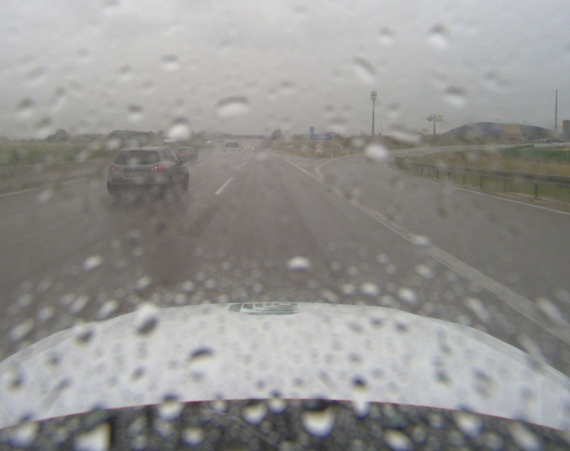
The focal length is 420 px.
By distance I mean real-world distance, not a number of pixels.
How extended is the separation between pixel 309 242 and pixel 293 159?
172ft

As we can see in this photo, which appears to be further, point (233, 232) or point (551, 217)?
point (551, 217)

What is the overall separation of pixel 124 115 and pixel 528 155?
113 ft

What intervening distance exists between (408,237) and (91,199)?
6992 millimetres

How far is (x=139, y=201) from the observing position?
9835 mm

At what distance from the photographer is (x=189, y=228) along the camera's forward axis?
774 cm

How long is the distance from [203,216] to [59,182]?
3450 millimetres

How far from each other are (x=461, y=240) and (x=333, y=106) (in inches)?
2058

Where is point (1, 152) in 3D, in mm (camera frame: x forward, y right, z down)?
(15704, -11254, -2746)

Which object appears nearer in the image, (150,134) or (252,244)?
(252,244)

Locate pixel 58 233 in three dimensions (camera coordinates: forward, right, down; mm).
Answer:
(9348, -5121, 184)

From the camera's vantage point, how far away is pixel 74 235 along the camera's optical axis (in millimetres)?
9465

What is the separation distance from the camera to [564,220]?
889 cm

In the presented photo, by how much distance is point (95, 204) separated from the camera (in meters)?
9.67

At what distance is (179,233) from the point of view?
23.8ft

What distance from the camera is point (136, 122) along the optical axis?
958 cm

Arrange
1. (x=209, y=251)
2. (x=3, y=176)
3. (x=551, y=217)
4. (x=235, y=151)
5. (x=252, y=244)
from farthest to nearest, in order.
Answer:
(x=235, y=151) → (x=3, y=176) → (x=551, y=217) → (x=252, y=244) → (x=209, y=251)

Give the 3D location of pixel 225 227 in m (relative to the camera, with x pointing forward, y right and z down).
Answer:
(7.78, -1.13, 0.01)

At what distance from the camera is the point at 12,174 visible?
15.8 m

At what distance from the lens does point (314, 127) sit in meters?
57.4

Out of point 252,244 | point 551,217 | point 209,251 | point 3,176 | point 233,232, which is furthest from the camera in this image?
point 3,176

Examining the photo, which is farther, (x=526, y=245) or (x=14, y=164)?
(x=14, y=164)

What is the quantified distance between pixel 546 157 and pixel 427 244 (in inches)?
1146
